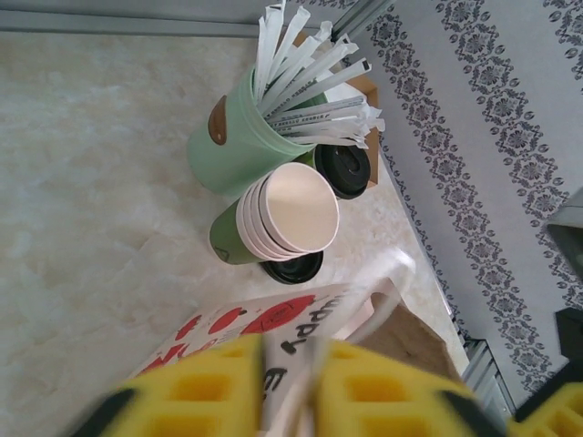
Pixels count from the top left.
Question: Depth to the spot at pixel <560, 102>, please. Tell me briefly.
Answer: I'd say 21.7 in.

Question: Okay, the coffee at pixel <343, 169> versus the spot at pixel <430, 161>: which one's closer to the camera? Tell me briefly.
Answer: The coffee at pixel <343, 169> is closest.

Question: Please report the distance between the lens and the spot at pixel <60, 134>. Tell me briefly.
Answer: Roughly 14.7 in.

